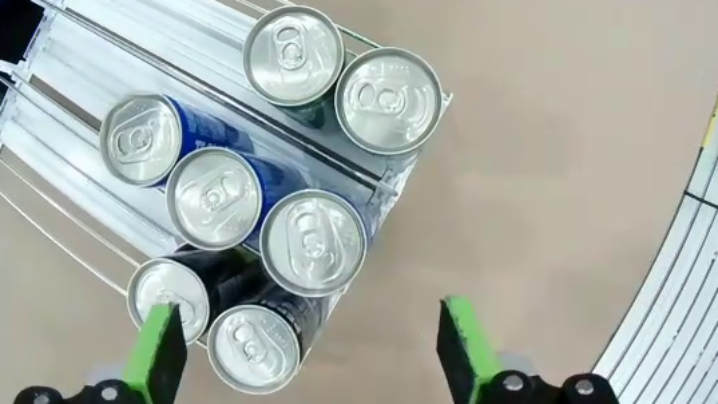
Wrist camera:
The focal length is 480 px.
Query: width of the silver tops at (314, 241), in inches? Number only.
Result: 2.0
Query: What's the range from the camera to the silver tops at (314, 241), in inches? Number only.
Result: 8.9
